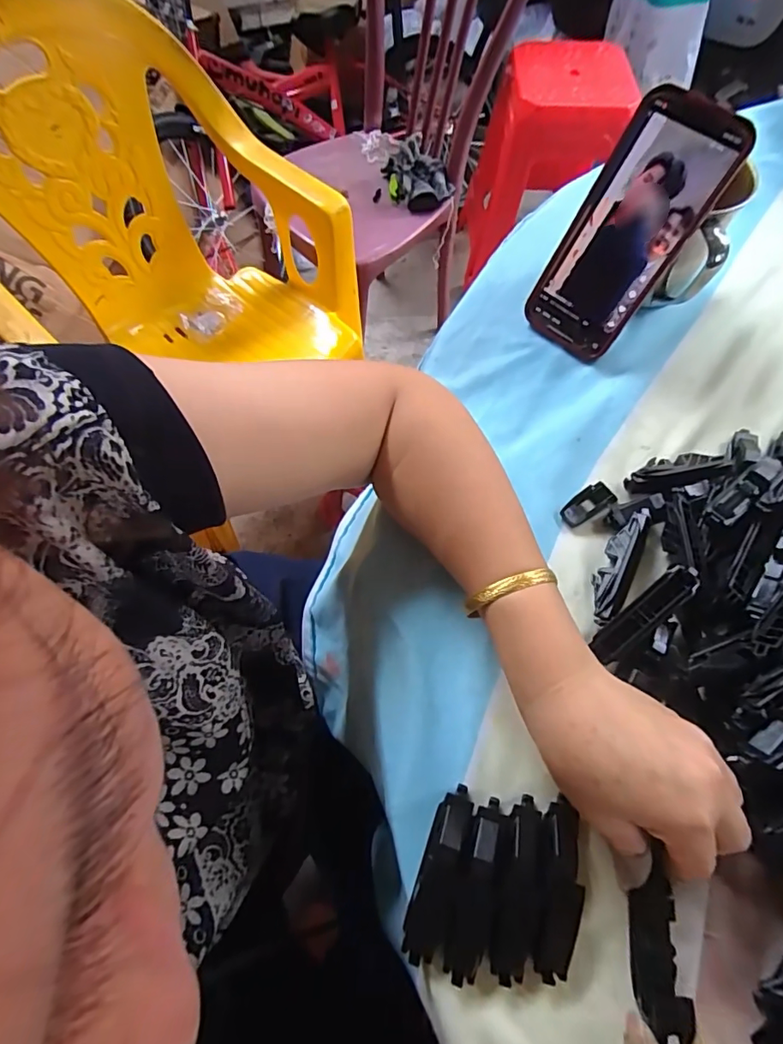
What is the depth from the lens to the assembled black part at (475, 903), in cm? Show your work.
Edges: (495, 800), (458, 986)
Real size across the view ≈ 9.7 cm
Apparent size = √((495 - 458)² + (986 - 800)²) = 190 px
Focal length ≈ 490 px
Distance = focal length × real size / apparent size = 490 × 9.7 / 190 = 25.0 cm
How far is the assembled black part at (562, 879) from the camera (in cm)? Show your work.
Edges: (568, 802), (553, 985)
Real size across the view ≈ 9.4 cm
Apparent size = √((568 - 553)² + (985 - 802)²) = 184 px
Distance = focal length × real size / apparent size = 490 × 9.4 / 184 = 25.0 cm
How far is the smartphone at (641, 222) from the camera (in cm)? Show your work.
Edges: (711, 99), (560, 348)
Real size across the view ≈ 20.8 cm
Apparent size = √((711 - 560)² + (348 - 99)²) = 291 px
Distance = focal length × real size / apparent size = 490 × 20.8 / 291 = 35.0 cm
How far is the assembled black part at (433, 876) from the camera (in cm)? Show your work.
Edges: (461, 786), (415, 965)
Real size across the view ≈ 9.6 cm
Apparent size = √((461 - 415)² + (965 - 786)²) = 185 px
Distance = focal length × real size / apparent size = 490 × 9.6 / 185 = 25.4 cm
